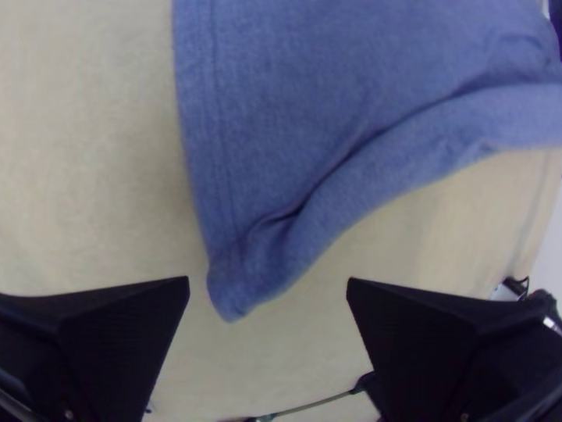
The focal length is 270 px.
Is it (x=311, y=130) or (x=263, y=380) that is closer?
(x=311, y=130)

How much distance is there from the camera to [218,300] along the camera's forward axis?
0.600 feet

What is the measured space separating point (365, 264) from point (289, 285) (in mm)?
70

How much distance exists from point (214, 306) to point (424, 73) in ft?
0.785

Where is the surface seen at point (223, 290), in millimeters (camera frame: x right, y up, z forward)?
(-40, -55, 179)

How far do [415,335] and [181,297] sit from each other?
0.276ft

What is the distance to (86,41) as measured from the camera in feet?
0.313

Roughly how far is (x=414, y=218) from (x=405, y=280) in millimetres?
73

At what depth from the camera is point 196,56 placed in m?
0.121

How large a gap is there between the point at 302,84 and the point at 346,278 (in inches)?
6.09

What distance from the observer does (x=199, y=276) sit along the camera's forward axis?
0.172 m

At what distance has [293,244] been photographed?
0.178 metres

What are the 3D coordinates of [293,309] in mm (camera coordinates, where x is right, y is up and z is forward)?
(11, -82, 212)

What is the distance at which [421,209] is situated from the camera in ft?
0.714

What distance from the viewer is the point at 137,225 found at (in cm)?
14.6

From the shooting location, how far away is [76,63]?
0.322 feet

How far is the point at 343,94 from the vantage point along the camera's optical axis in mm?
155

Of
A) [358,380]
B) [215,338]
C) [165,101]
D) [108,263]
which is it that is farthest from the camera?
[358,380]

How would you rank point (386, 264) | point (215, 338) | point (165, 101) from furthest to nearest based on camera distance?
point (386, 264) > point (215, 338) > point (165, 101)

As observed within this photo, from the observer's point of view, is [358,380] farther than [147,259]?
Yes

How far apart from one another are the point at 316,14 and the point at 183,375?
30.6 cm

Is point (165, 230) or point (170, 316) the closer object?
point (170, 316)

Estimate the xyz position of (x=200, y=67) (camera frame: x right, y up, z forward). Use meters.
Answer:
(-0.042, 0.077, 0.125)
